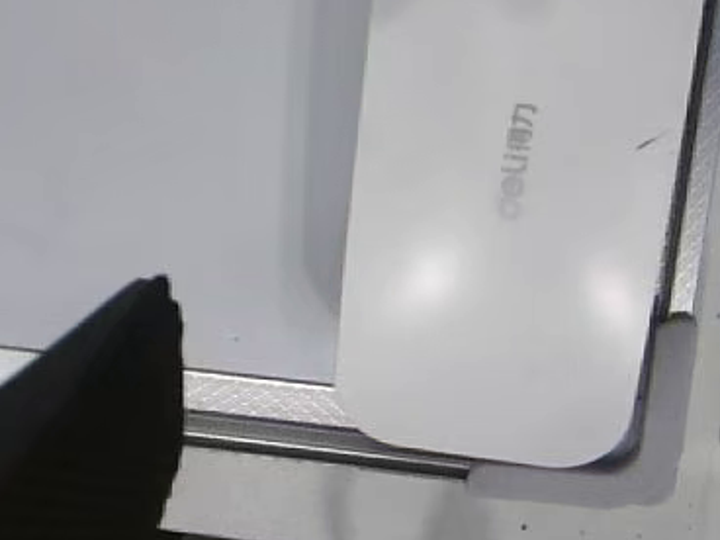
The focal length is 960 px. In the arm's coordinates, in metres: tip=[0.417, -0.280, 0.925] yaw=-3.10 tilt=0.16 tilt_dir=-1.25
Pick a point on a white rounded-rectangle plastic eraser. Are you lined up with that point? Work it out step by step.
White rounded-rectangle plastic eraser: at (517, 134)
Spot straight below the gripper: (458, 179)
Error right in the image ~ 0.011 m
Error up in the image ~ 0.009 m
Image right, in the arm's axes = (cos(yaw), sin(yaw)) = (cos(-3.10), sin(-3.10)) = (-0.999, -0.042)
Image up, in the arm's axes = (-sin(yaw), cos(yaw)) = (0.042, -0.999)
Move = error right * image right + error up * image up = 0.011 * (-0.999, -0.042) + 0.009 * (0.042, -0.999) = (-0.011, -0.009) m
New position = tip + move = (0.417, -0.280) + (-0.011, -0.009) = (0.406, -0.289) m
Length of the move = sqrt((-0.011)**2 + (-0.009)**2) = 0.014 m
Lined up (within 0.02 m)? 0.014 < 0.02, so yes
